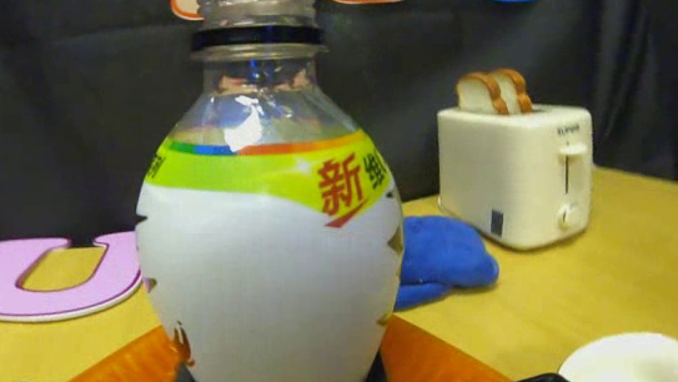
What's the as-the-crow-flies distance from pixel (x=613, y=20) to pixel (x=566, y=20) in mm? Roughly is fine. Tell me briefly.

The distance of pixel (x=613, y=20) from pixel (x=566, y=20) is about 164 millimetres.

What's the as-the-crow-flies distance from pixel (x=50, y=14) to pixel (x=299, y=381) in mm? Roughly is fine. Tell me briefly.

The distance of pixel (x=50, y=14) from pixel (x=299, y=381) is about 690 millimetres.

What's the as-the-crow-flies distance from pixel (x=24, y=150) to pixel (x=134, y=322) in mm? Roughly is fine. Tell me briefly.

The distance of pixel (x=24, y=150) from pixel (x=134, y=322) is about 424 millimetres.

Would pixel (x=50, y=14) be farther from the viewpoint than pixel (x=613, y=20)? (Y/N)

N.

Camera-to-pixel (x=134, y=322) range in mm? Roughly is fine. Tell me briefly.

The camera sees pixel (x=134, y=322) at a depth of 353 millimetres.

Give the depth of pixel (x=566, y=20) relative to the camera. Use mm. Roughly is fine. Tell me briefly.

Pixel (x=566, y=20) lies at roughly 697 millimetres from the camera.

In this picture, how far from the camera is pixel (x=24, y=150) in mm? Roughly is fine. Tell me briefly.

The camera depth at pixel (x=24, y=150) is 518 millimetres.

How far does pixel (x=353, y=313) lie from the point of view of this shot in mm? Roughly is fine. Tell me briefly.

Pixel (x=353, y=313) appears at a camera distance of 83 millimetres.

